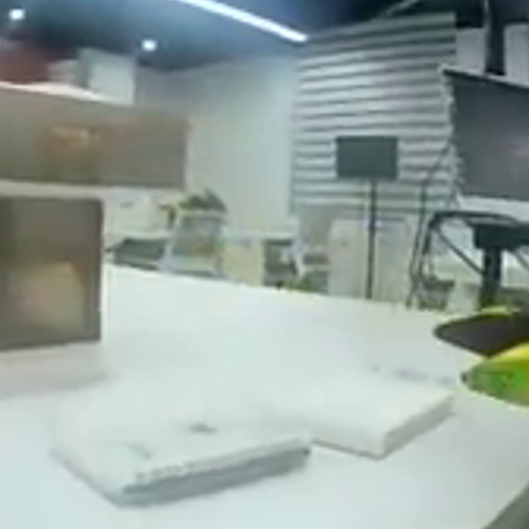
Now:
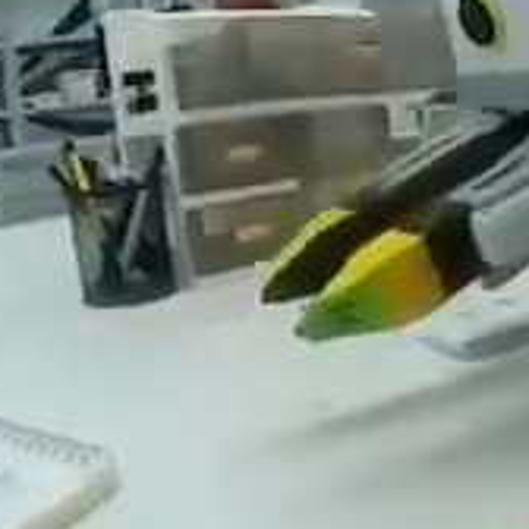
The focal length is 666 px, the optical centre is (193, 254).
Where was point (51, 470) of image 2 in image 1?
out of view
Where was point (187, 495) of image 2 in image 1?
out of view
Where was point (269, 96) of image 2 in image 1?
out of view
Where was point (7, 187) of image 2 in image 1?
out of view
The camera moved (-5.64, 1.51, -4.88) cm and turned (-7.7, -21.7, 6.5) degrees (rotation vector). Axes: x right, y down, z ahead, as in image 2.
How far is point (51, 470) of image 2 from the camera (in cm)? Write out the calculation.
In image 1: out of view, so can't triangulate
Depth by eye: about 24.2 cm
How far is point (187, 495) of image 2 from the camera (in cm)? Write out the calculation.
In image 1: out of view, so can't triangulate
Depth by eye: about 23.8 cm
